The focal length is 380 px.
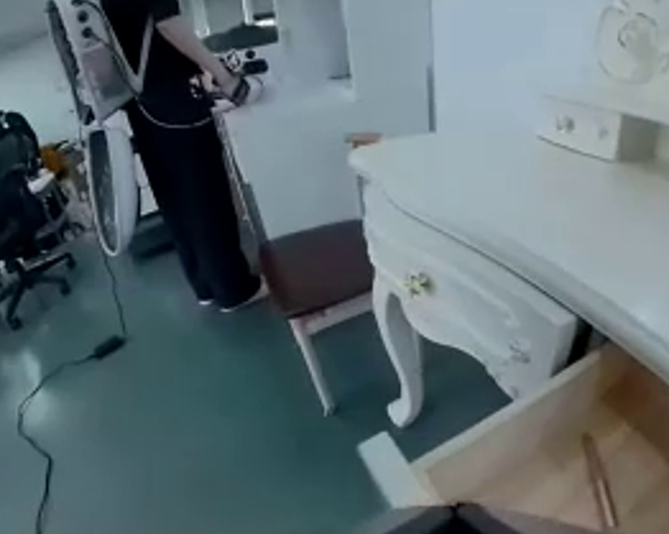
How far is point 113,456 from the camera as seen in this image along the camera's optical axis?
1.231 meters

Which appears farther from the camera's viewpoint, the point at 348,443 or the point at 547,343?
the point at 348,443

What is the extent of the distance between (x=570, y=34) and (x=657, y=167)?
336mm

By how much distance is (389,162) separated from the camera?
0.597 meters

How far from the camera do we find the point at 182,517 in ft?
3.274

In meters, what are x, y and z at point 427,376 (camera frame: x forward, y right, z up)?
(1.217, 0.298, -0.363)

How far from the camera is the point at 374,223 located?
57.4 cm

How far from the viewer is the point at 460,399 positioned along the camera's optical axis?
1.111 m

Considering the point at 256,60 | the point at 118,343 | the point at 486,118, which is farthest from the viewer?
the point at 256,60

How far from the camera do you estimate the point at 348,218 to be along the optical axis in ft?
4.235

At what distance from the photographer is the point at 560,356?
299 millimetres

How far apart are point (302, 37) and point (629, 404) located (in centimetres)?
180.1

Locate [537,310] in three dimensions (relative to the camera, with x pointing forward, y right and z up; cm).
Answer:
(30.9, 17.9, -3.6)

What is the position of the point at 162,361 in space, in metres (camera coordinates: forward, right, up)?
(1.573, -0.712, -0.361)

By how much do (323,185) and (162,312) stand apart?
1.104 metres

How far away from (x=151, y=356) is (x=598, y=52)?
1.780 metres

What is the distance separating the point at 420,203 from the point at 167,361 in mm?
1426

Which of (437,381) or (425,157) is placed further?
(437,381)

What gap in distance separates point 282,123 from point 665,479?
1.163 meters

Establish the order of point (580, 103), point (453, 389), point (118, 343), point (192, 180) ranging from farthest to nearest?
point (118, 343)
point (192, 180)
point (453, 389)
point (580, 103)

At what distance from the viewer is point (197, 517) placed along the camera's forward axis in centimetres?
99.1

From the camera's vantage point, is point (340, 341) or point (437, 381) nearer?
point (437, 381)

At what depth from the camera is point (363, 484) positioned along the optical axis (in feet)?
3.159
